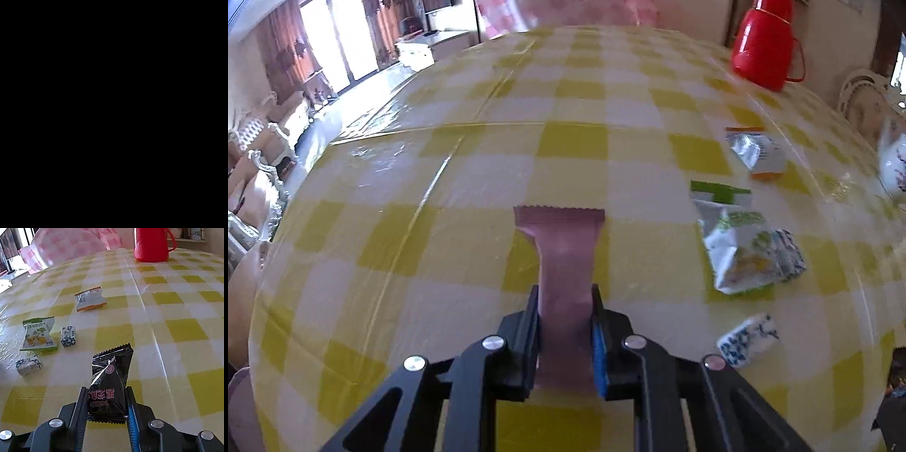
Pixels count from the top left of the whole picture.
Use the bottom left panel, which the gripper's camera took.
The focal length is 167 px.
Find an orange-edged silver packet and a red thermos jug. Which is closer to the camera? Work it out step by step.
Orange-edged silver packet: pixel (90, 301), depth ≈ 31.2 cm
Red thermos jug: pixel (149, 238), depth ≈ 47.5 cm
Comparison: 31.2 < 47.5
Closer to the camera: orange-edged silver packet
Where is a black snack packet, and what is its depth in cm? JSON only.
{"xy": [108, 384], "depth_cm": 11.1}
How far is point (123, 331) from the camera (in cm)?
25.2
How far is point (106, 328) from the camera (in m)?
0.263
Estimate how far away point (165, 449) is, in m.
0.057
